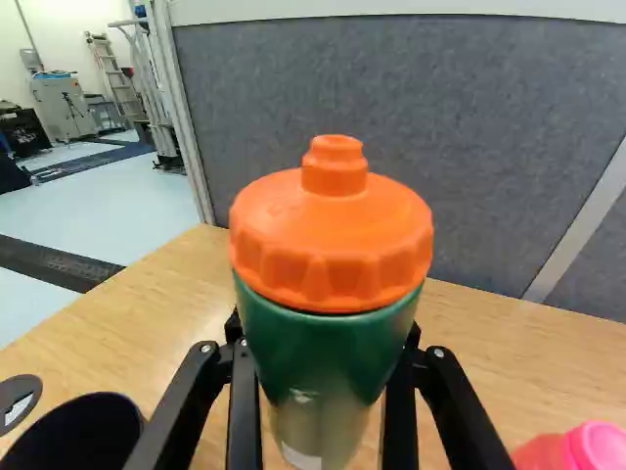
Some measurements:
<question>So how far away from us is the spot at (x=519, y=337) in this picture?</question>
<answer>Around 0.42 m</answer>
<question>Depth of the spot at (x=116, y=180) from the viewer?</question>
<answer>Around 2.92 m</answer>
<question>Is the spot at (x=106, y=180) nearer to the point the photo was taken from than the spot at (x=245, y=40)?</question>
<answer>Nope</answer>
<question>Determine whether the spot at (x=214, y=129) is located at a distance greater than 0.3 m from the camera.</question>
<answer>Yep</answer>
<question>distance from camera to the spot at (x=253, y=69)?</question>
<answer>Around 0.46 m</answer>
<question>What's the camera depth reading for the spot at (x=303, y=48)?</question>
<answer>Around 0.41 m</answer>
